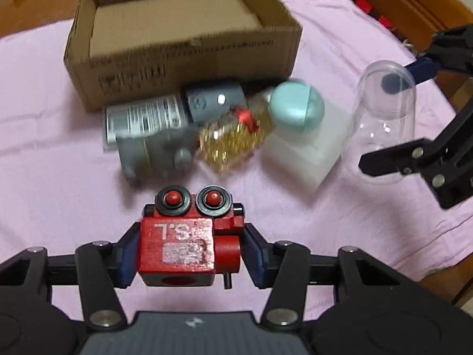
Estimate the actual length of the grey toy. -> 6.4 centimeters
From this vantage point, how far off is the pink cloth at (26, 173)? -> 28.0 centimeters
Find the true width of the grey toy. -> 3.9 centimeters
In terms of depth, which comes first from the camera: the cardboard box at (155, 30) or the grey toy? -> the grey toy
